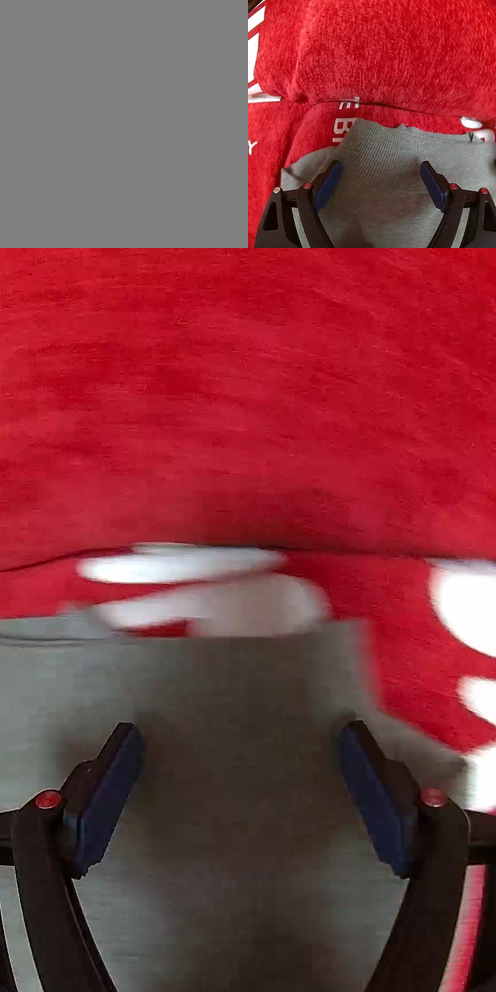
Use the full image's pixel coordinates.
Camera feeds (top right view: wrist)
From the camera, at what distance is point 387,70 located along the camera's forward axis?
113mm

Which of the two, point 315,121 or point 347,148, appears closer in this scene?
point 347,148

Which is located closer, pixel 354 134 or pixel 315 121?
pixel 354 134

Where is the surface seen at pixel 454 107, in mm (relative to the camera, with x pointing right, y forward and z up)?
(123, 144, 27)

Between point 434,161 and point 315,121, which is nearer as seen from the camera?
point 434,161

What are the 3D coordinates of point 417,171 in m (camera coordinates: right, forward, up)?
(0.048, 0.113, -0.051)

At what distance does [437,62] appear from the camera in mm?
95

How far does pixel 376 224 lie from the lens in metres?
0.077

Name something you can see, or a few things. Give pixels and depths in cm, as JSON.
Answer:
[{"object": "small grey knit garment", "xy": [389, 162], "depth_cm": 11.6}]

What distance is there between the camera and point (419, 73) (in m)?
0.109

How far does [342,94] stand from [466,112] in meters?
0.202

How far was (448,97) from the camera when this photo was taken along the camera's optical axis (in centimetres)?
12.8

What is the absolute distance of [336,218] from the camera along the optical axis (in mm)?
80

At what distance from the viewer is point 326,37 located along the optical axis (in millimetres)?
89

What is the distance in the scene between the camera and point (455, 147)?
0.141 metres

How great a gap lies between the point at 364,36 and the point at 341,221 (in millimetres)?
171

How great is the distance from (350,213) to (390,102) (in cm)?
14.0

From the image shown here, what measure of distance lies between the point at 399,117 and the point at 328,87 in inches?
4.35
